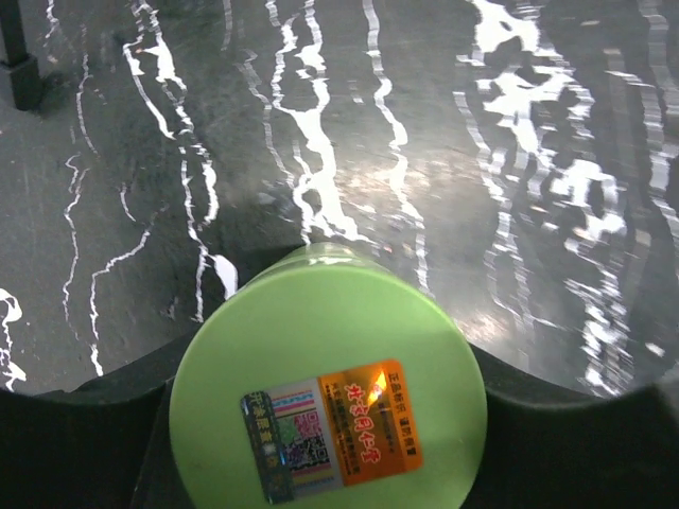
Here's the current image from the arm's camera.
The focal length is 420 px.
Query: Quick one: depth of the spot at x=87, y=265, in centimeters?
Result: Roughly 18.9 cm.
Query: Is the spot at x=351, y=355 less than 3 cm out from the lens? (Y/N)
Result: N.
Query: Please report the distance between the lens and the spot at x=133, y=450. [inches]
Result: Its depth is about 2.4 in.
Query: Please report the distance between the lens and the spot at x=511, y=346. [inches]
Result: Its depth is about 8.4 in.
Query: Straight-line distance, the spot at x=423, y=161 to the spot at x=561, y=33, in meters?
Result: I get 0.091 m.
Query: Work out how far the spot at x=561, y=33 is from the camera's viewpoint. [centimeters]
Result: The spot at x=561, y=33 sits about 19.8 cm away.
